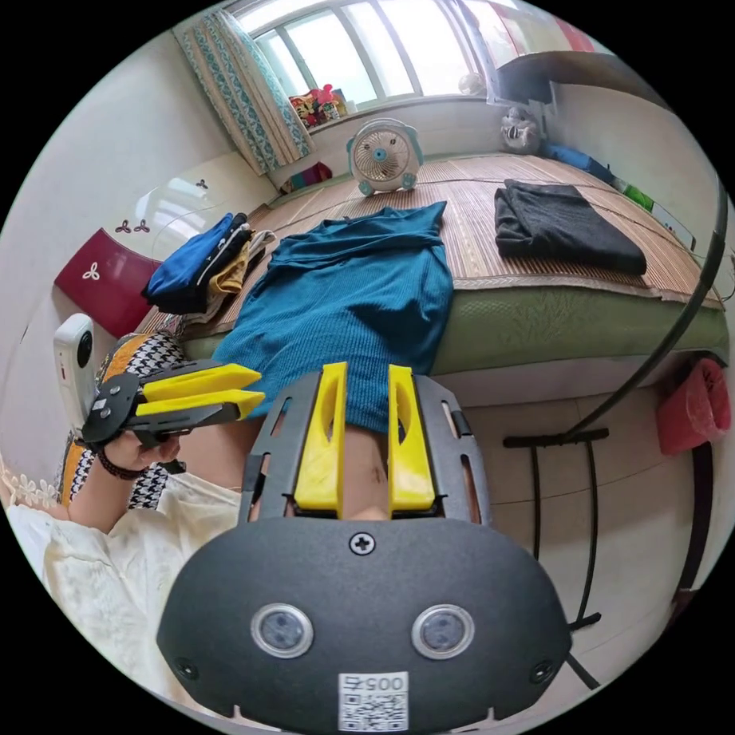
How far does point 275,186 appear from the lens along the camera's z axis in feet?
4.550

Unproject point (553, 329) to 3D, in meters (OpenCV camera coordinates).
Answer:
(0.285, -0.060, 0.269)

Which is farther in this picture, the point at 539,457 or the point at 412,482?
the point at 539,457

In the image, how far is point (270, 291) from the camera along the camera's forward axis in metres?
0.491

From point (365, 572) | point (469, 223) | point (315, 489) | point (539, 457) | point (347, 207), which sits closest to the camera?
point (365, 572)

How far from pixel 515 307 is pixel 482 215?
0.295 metres

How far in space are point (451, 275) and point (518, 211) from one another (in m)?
0.239

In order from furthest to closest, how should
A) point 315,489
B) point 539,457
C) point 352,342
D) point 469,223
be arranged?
point 539,457 → point 469,223 → point 352,342 → point 315,489

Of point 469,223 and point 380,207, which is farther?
point 380,207

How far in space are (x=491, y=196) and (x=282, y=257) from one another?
60.0 cm

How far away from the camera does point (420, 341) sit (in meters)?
0.308

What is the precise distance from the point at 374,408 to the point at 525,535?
61.2 centimetres

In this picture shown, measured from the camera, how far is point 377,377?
241 millimetres

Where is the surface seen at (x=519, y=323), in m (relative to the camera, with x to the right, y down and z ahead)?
(0.230, -0.068, 0.288)

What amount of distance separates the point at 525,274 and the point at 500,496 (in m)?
0.559

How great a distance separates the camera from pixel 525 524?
16.40 inches

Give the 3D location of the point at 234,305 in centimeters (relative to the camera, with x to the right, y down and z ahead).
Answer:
(-37.0, -17.4, 54.4)

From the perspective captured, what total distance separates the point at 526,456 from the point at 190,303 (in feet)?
3.322

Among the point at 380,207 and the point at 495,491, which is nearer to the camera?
the point at 495,491

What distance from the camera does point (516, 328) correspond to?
0.293 m

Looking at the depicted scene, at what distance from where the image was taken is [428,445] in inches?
2.90

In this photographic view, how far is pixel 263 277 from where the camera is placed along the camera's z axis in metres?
0.506

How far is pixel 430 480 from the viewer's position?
6.3 centimetres
